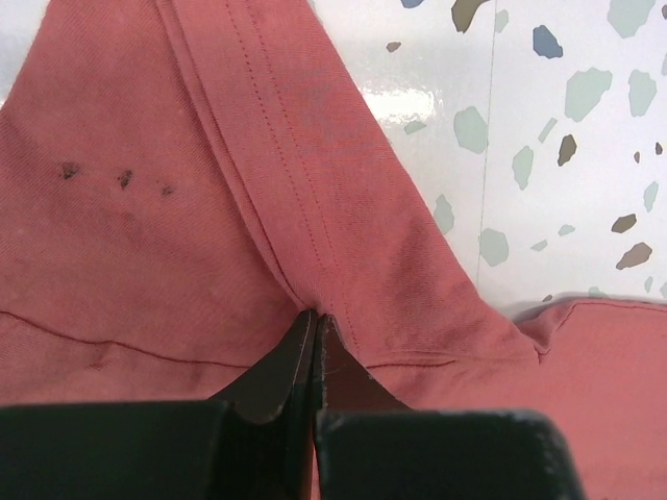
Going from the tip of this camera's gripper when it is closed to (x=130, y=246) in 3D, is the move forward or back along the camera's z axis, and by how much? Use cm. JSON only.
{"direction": "back", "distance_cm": 1.9}

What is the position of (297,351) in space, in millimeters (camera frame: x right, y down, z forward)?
(-11, 25, 103)

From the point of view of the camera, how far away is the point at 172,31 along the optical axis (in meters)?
0.115

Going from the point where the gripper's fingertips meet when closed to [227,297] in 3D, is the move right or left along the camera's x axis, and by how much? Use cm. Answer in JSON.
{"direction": "left", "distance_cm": 3.2}

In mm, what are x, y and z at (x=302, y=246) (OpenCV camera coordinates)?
(-13, -2, 143)

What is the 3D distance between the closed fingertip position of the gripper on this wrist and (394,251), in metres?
0.039

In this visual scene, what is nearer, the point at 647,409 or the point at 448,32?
the point at 448,32

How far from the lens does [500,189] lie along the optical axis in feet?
0.537

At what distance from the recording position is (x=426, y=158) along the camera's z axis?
151 mm

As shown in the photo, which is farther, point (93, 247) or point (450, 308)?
point (450, 308)

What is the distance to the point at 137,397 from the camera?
145 mm

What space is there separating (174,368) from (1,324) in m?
0.054

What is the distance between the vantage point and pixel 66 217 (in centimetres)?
12.1

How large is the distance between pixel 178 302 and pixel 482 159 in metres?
0.125

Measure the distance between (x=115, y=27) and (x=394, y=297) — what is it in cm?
12.6

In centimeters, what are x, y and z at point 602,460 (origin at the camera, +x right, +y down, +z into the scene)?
(15.4, 12.2, 23.6)

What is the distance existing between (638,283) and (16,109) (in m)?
0.261

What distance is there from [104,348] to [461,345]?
0.447 feet

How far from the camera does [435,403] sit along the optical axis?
0.596 feet

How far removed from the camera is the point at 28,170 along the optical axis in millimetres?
116

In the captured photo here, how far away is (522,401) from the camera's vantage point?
0.199 m

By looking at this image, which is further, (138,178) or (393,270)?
(393,270)

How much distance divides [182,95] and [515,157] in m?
0.124

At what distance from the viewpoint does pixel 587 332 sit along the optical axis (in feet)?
0.648

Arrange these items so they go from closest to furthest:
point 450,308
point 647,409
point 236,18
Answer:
point 236,18, point 450,308, point 647,409

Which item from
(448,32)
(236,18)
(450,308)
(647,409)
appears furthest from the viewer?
(647,409)

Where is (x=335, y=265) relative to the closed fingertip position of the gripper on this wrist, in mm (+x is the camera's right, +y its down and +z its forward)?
(6, -20, 1)
